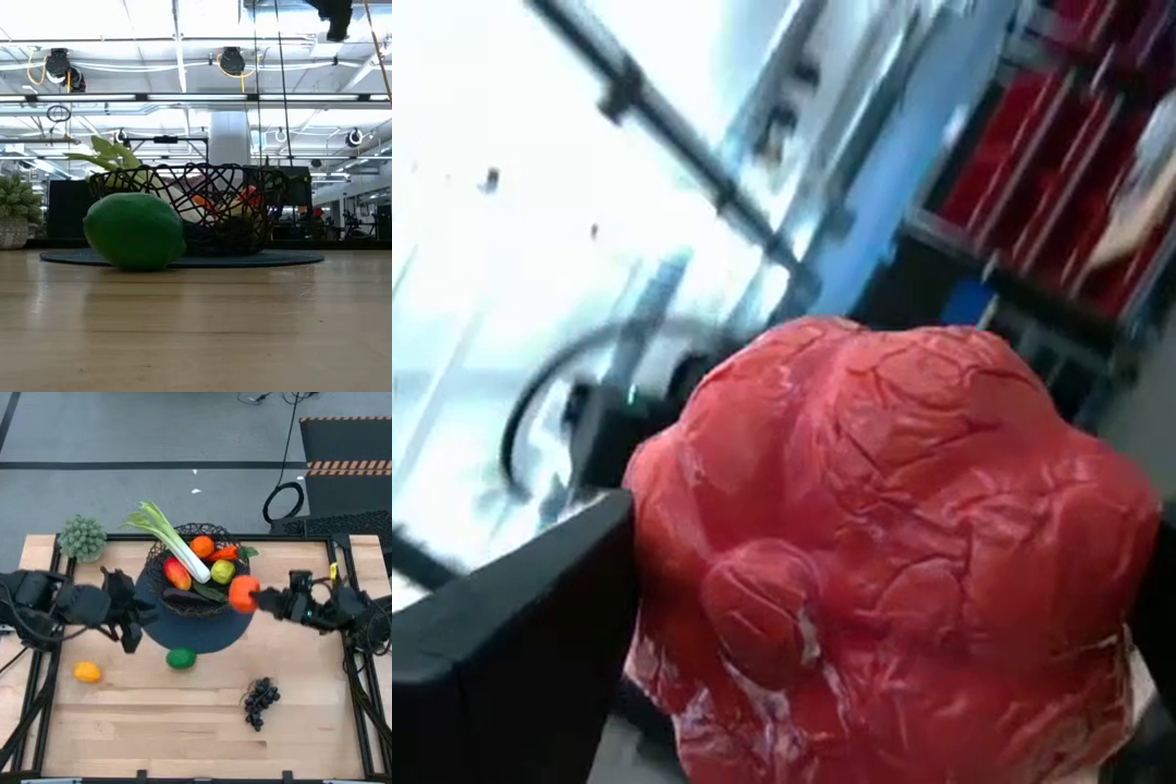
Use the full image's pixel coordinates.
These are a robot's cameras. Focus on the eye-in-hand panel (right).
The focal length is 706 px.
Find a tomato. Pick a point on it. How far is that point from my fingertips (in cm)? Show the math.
Where the fingertips would meet: at (872, 515), depth ≈ 10.9 cm
Tomato: at (883, 543), depth ≈ 8.2 cm
Forward = object depth - fingertip depth = 8.2 - 10.9 = -2.7 cm
Right of the fingertips ≈ -0.1 cm
Down from the fingertips ≈ -0.1 cm
Total distance = √(forward² + right² + down²) = √((-2.7)² + (-0.1)² + (-0.1)²) = 2.7 cm
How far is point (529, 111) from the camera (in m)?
2.88
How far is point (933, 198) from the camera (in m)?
4.41
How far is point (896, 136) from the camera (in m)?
4.69
